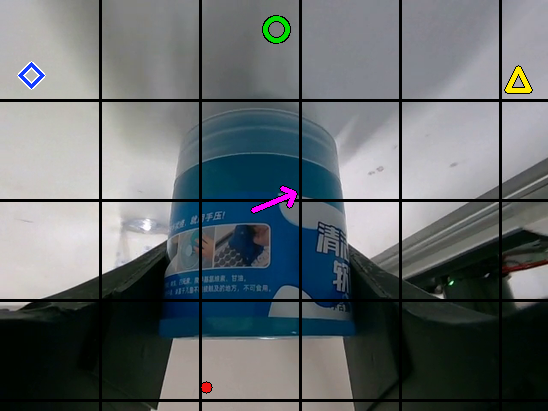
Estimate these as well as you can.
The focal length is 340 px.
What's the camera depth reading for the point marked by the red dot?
about 501 mm
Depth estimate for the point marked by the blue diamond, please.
about 111 mm
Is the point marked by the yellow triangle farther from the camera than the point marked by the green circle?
yes
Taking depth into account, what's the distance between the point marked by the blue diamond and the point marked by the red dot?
about 501 mm
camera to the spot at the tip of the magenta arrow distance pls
about 101 mm
